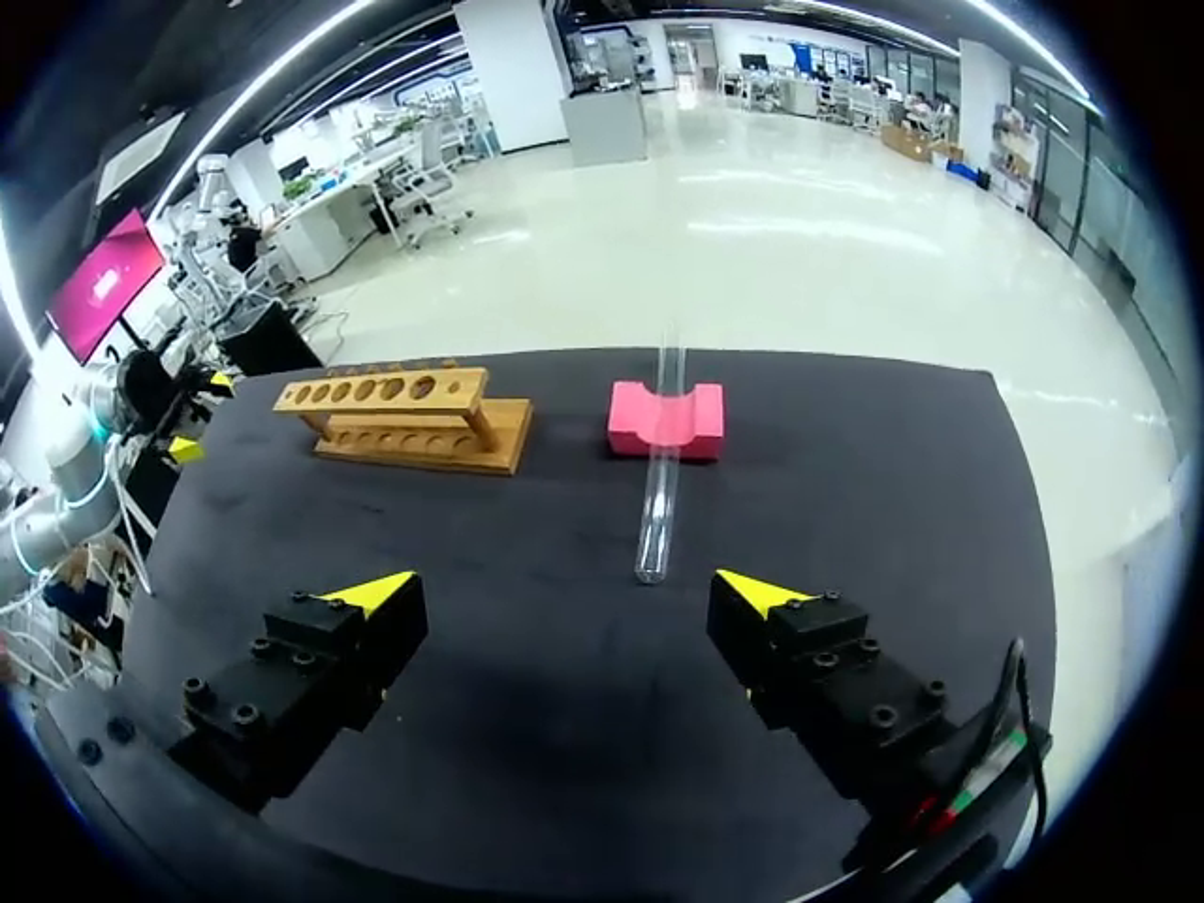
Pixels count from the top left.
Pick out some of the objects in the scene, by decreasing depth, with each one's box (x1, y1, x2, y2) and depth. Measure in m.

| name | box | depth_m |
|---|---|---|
| office chair | [245, 245, 303, 295] | 2.807 |
| white desk | [561, 87, 647, 167] | 2.749 |
| white desk | [265, 137, 418, 280] | 2.717 |
| office chair | [389, 120, 474, 248] | 2.452 |
| wooden test tube rack | [273, 367, 532, 476] | 0.348 |
| pink block | [608, 382, 724, 461] | 0.276 |
| glass test tube | [634, 341, 687, 585] | 0.268 |

